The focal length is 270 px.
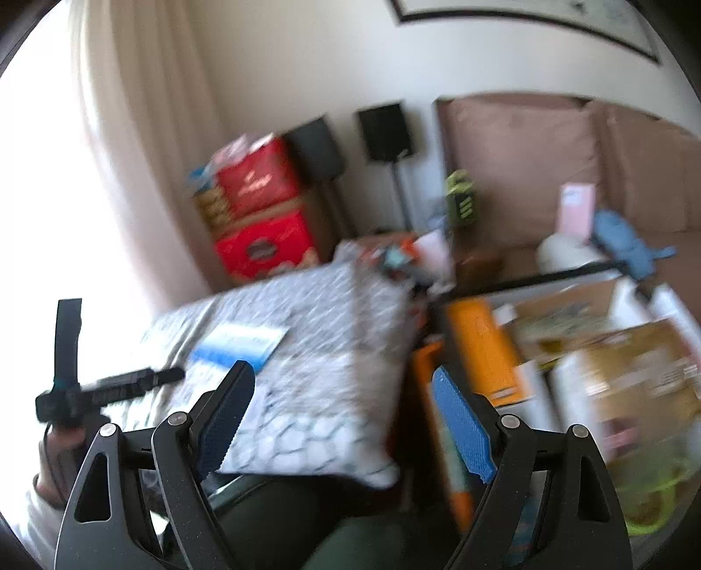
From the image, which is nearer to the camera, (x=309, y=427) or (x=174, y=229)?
(x=309, y=427)

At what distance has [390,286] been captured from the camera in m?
0.431

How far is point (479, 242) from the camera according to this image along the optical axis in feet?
1.559

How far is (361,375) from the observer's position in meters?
0.286

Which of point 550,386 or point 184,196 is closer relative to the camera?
point 550,386

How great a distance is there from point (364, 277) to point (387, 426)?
0.277 meters

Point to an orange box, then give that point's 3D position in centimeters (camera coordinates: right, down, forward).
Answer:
(486, 351), at (11.5, 4.8, 19.2)

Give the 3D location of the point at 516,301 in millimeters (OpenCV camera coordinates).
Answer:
(194, 11, 260)

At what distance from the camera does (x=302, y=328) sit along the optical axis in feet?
1.282

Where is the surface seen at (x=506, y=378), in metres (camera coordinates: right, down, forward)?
(0.117, 0.063, 0.163)

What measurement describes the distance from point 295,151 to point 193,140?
46.0 cm

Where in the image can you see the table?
(570, 281)

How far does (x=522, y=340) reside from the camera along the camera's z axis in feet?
0.641

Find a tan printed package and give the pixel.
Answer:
[635, 373]

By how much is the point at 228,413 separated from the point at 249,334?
35.7 centimetres

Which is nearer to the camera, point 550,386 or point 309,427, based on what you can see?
point 550,386

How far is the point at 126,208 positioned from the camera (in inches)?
22.14

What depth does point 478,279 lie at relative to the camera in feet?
1.476

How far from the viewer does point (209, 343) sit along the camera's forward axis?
1.399 ft

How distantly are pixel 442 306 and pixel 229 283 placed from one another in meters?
0.896
